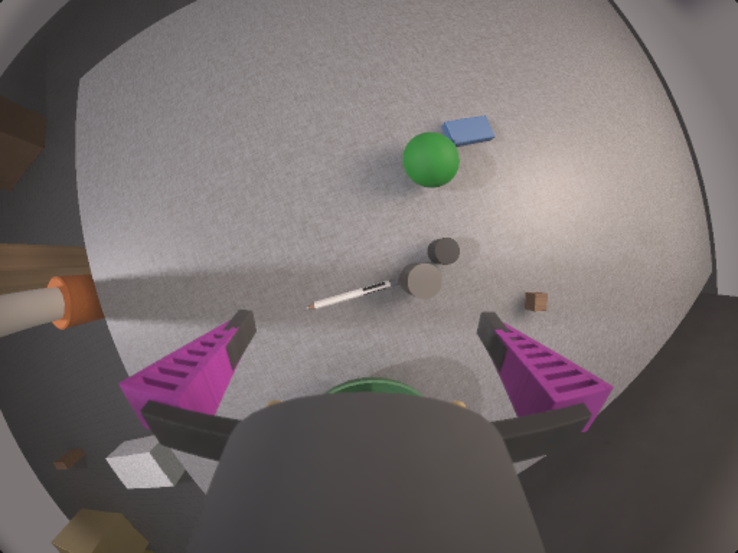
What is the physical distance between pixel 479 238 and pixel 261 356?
0.317m

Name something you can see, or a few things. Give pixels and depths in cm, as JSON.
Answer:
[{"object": "pencil", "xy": [355, 294], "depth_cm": 33.2}, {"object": "ball", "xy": [431, 160], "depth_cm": 27.8}, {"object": "block", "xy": [469, 130], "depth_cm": 32.7}, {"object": "cylinder", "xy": [421, 280], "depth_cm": 30.5}, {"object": "cap", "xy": [443, 251], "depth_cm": 31.8}, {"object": "cube", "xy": [536, 301], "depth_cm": 34.2}]

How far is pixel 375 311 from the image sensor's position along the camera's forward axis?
343 millimetres

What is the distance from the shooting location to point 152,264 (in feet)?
1.015

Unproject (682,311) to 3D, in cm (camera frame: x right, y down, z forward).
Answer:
(85.5, 9.6, 43.4)

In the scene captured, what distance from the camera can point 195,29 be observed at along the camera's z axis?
0.290 m

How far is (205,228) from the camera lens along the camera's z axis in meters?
0.316

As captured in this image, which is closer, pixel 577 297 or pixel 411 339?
pixel 411 339

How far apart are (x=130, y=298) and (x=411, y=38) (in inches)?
22.41

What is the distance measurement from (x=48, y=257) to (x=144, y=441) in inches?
46.64

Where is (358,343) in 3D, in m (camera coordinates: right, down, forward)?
(-0.013, 0.082, 0.343)

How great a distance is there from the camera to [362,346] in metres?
0.344

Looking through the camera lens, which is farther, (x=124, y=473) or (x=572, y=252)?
(x=124, y=473)

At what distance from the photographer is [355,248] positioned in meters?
0.337

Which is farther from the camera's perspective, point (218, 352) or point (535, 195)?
point (535, 195)

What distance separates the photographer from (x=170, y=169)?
0.305m

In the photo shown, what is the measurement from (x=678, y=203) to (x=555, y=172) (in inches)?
20.75

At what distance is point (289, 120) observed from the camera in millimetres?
320
